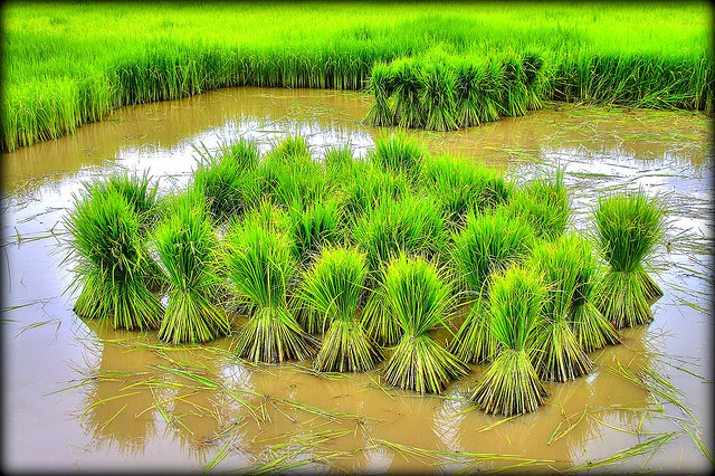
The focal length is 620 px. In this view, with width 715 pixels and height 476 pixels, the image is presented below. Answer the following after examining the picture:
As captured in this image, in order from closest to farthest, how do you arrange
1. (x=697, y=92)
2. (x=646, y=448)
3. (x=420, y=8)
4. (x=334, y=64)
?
(x=646, y=448) → (x=697, y=92) → (x=334, y=64) → (x=420, y=8)

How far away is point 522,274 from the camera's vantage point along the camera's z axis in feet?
8.97

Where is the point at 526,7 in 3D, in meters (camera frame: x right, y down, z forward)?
(3.49, -4.75, 12.70)

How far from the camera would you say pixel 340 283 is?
2.92 metres

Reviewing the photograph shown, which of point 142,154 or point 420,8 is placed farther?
point 420,8

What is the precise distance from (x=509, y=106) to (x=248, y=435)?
5951 millimetres

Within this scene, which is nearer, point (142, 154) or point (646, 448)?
point (646, 448)

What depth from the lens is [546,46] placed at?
8.18 metres

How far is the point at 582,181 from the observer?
17.3 ft

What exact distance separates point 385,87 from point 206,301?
4.36 meters

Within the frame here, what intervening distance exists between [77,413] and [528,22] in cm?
944

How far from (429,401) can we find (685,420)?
1079 millimetres

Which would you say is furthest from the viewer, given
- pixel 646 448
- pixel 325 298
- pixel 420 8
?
pixel 420 8

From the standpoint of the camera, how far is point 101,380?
116 inches

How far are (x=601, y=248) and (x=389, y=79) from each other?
13.2ft

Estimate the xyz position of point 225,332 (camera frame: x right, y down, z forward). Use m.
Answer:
(-0.72, 0.51, 3.33)

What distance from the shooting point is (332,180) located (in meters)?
4.23

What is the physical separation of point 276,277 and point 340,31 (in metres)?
7.37

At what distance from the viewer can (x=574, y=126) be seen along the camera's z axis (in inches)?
275

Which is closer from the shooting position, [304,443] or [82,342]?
[304,443]

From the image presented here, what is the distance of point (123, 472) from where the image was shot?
2.38 m

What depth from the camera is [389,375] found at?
2895 millimetres

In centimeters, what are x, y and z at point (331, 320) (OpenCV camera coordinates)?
(-13, 42, 313)
